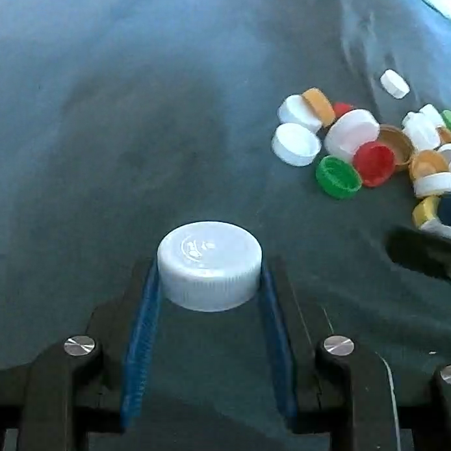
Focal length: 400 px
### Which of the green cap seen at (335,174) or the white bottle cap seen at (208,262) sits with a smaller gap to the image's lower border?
the white bottle cap

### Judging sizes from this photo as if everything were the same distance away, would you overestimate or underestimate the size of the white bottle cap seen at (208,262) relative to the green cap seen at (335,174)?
overestimate

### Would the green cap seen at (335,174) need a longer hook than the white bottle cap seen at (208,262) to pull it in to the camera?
yes

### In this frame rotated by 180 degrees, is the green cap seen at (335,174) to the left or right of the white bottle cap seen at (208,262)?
left

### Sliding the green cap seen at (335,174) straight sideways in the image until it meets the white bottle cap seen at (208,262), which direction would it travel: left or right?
left

